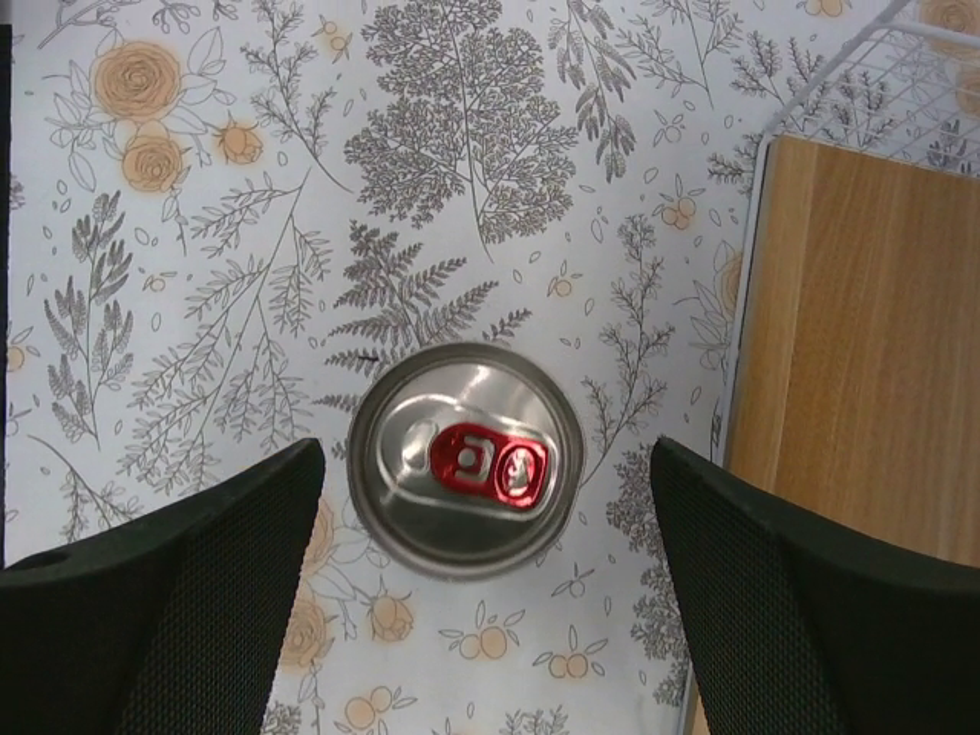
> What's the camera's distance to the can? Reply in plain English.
In camera coordinates, the can has a depth of 129 millimetres.
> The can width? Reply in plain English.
The true width of the can is 51 millimetres.
